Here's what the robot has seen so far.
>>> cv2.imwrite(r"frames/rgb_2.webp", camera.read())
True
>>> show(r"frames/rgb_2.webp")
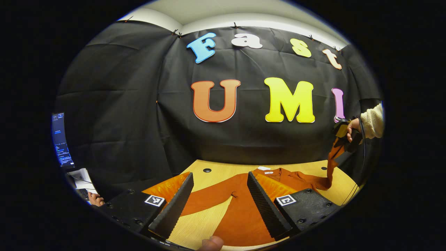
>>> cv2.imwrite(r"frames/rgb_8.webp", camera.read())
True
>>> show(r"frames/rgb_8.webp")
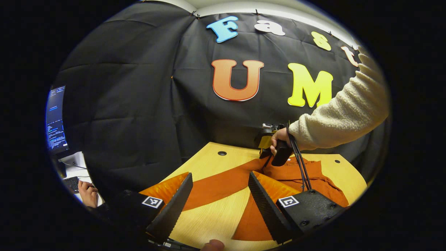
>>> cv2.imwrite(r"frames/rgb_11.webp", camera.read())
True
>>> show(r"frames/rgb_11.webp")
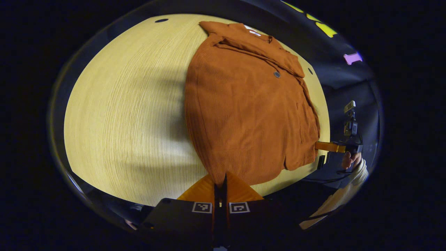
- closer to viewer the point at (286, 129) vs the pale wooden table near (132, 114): the pale wooden table near (132, 114)
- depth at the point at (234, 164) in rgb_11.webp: 20.3 centimeters
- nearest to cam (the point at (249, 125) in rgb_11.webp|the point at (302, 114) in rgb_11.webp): the point at (249, 125) in rgb_11.webp
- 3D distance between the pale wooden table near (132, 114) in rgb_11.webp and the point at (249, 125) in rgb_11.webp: 22.3 centimeters
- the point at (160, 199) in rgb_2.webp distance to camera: 6.4 centimeters
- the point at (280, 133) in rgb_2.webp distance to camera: 60.6 centimeters
